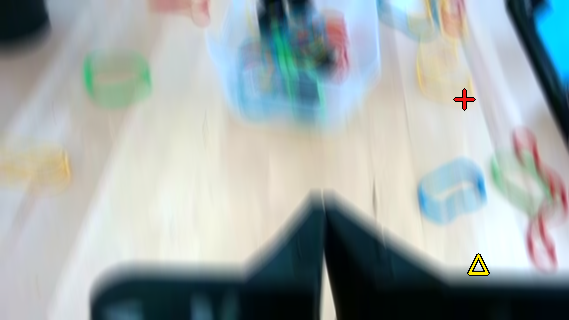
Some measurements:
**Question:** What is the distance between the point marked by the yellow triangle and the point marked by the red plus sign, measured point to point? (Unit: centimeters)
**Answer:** 19.1 centimetres.

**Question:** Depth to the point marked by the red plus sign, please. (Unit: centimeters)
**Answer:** 33.5 centimetres.

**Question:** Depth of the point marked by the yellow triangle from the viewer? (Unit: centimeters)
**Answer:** 24.5 centimetres.

